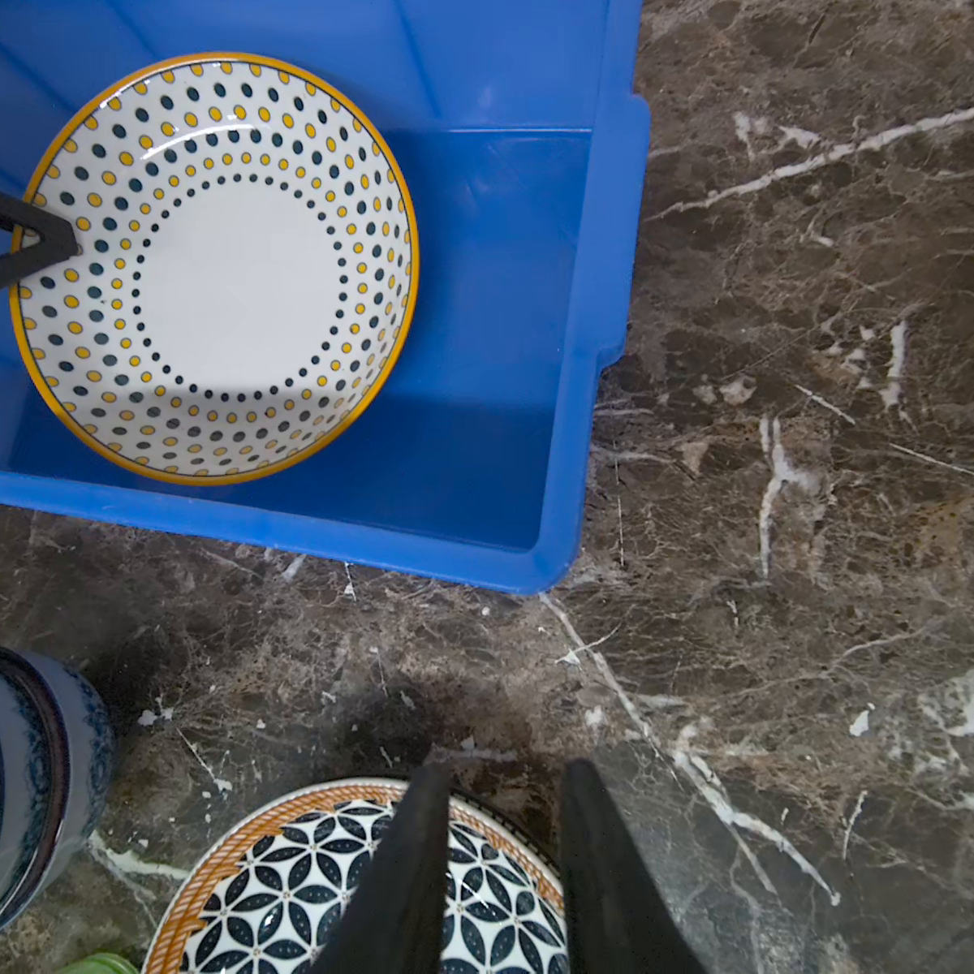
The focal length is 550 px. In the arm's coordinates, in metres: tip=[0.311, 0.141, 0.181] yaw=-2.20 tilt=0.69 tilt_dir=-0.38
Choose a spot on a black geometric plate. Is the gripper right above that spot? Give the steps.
Black geometric plate: at (300, 894)
Spot straight below the gripper: (571, 668)
Error right in the picture ≈ -0.122 m
Error up in the picture ≈ -0.090 m
Picture right, in the arm's axes = (cos(yaw), sin(yaw)) = (cos(-2.20), sin(-2.20)) = (-0.589, -0.808)
Picture up, in the arm's axes = (-sin(yaw), cos(yaw)) = (0.808, -0.589)
Move = error right × picture right + error up × picture up = -0.122 × (-0.589, -0.808) + (-0.090) × (0.808, -0.589) = (-0.001, 0.152) m
New position = tip + move = (0.311, 0.141) + (-0.001, 0.152) = (0.310, 0.293) m
Distance to move = √((-0.001)² + 0.152²) = 0.152 m
Lined up (within 0.02 m)? 0.152 ≥ 0.02, so no
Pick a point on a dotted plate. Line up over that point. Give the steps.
Dotted plate: at (233, 279)
Spot straight below the gripper: (571, 668)
Error right in the picture ≈ -0.181 m
Error up in the picture ≈ 0.196 m
Picture right, in the arm's axes = (cos(yaw), sin(yaw)) = (cos(-2.20), sin(-2.20)) = (-0.589, -0.808)
Picture up, in the arm's axes = (-sin(yaw), cos(yaw)) = (0.808, -0.589)
Move = error right × picture right + error up × picture up = -0.181 × (-0.589, -0.808) + 0.196 × (0.808, -0.589) = (0.265, 0.031) m
New position = tip + move = (0.311, 0.141) + (0.265, 0.031) = (0.576, 0.172) m
Distance to move = √(0.265² + 0.031²) = 0.267 m
Already lined up (within 0.02 m)? 0.267 ≥ 0.02, so no
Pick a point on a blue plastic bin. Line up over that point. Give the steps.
Blue plastic bin: at (486, 253)
Spot straight below the gripper: (571, 668)
Error right in the picture ≈ -0.039 m
Error up in the picture ≈ 0.202 m
Picture right, in the arm's axes = (cos(yaw), sin(yaw)) = (cos(-2.20), sin(-2.20)) = (-0.589, -0.808)
Picture up, in the arm's axes = (-sin(yaw), cos(yaw)) = (0.808, -0.589)
Move = error right × picture right + error up × picture up = -0.039 × (-0.589, -0.808) + 0.202 × (0.808, -0.589) = (0.186, -0.087) m
New position = tip + move = (0.311, 0.141) + (0.186, -0.087) = (0.497, 0.054) m
Distance to move = √(0.186² + (-0.087)²) = 0.205 m
Already lined up (within 0.02 m)? 0.205 ≥ 0.02, so no
